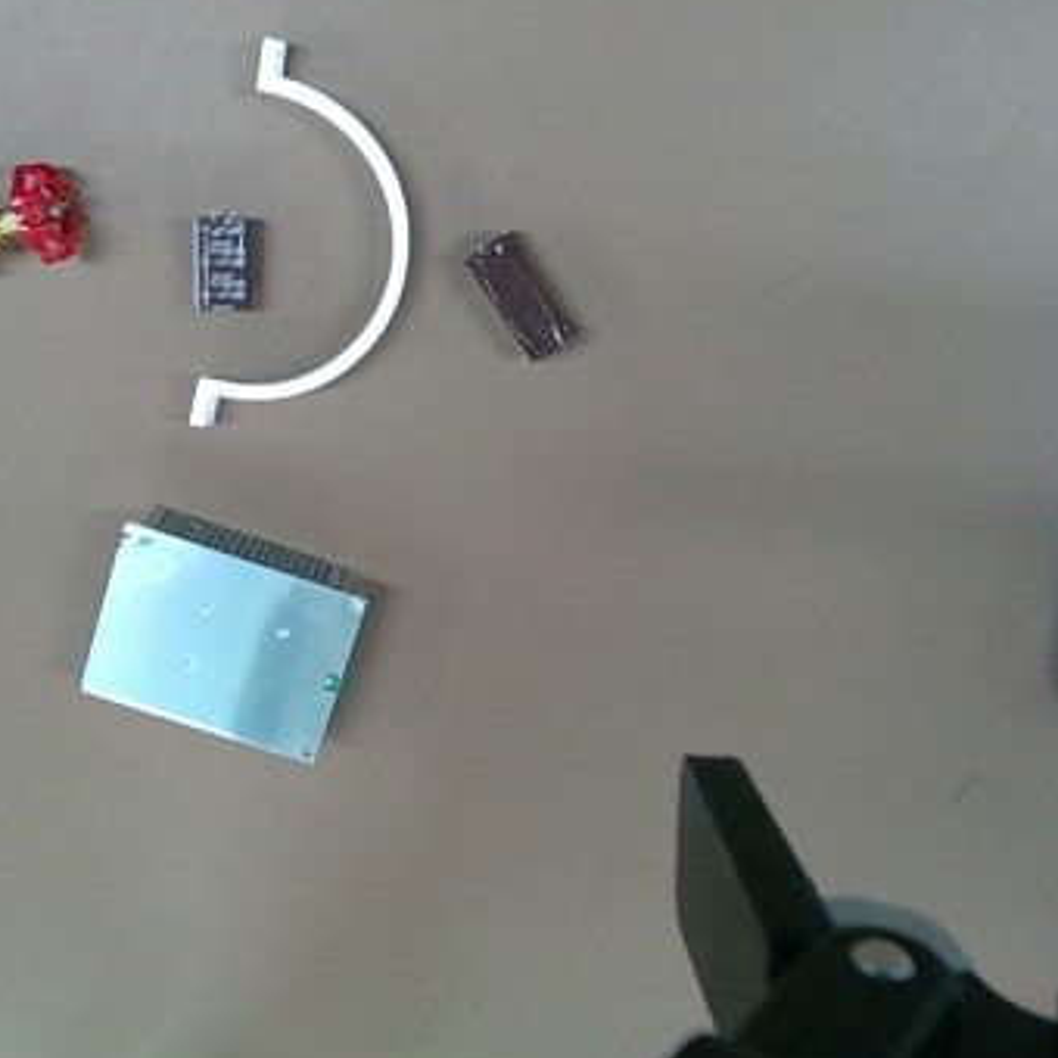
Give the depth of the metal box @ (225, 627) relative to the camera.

62.5 centimetres.

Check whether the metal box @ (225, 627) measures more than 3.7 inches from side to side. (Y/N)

Y.

